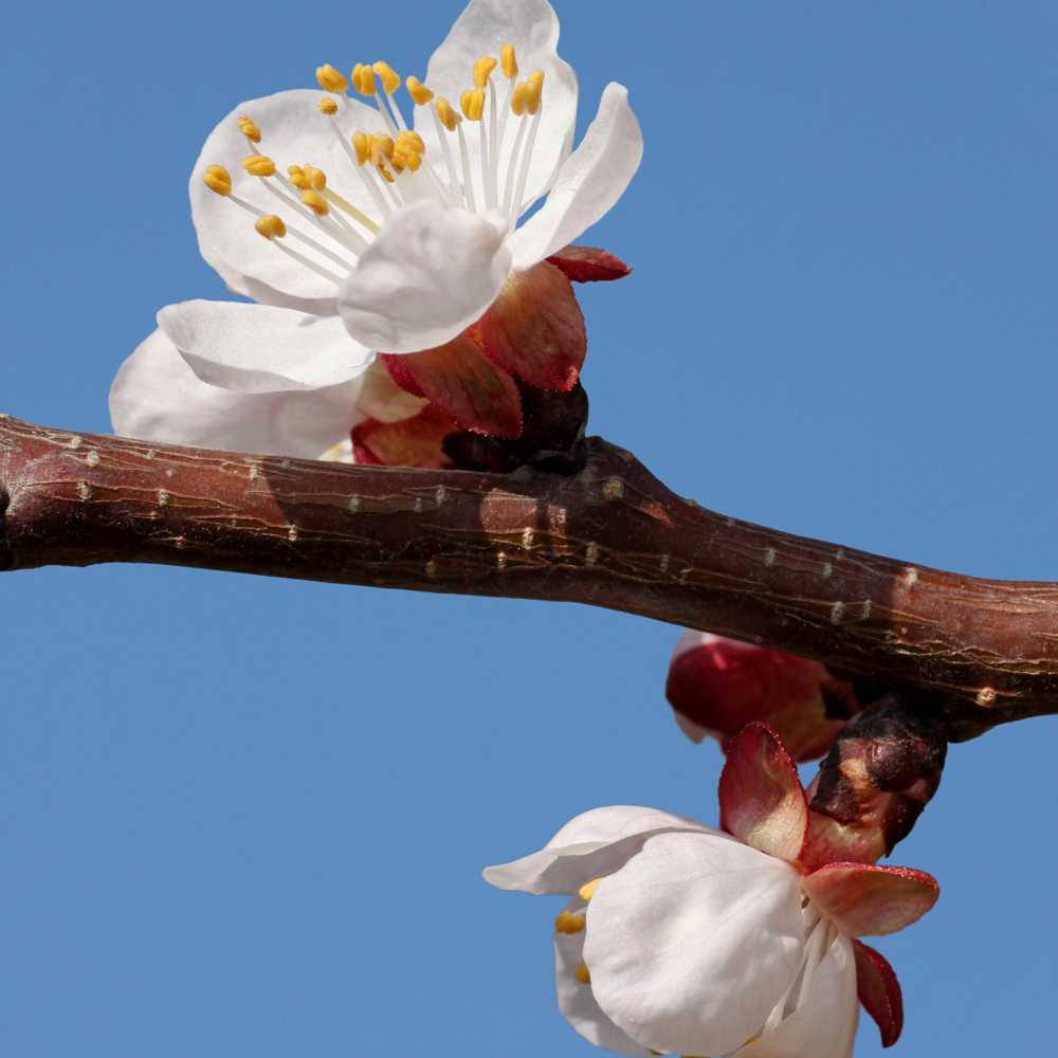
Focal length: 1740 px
longest extent of the curved petal at (222, 413) (cm) = 1.1
the red sepal at (871, 896) depth estimate (cm) = 7.5
